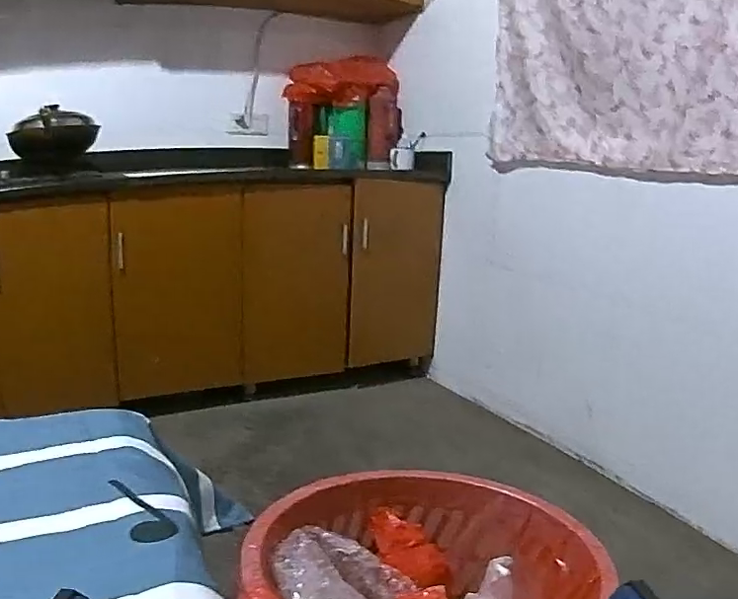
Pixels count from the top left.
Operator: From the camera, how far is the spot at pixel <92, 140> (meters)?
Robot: 1.82
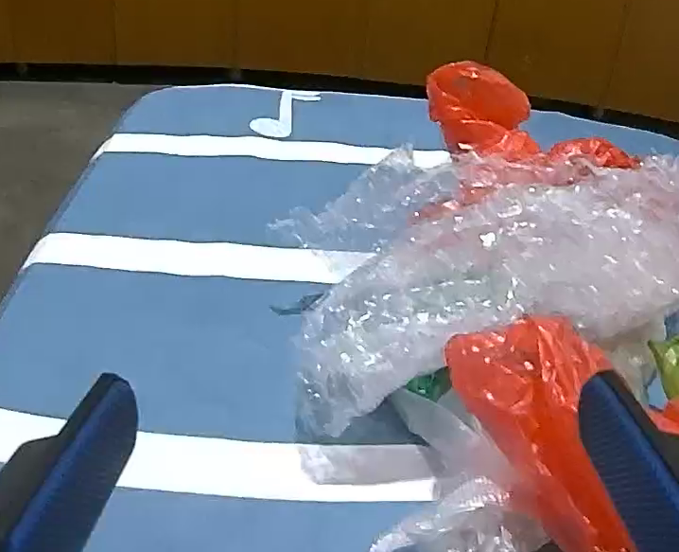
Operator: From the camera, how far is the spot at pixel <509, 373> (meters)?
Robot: 0.17
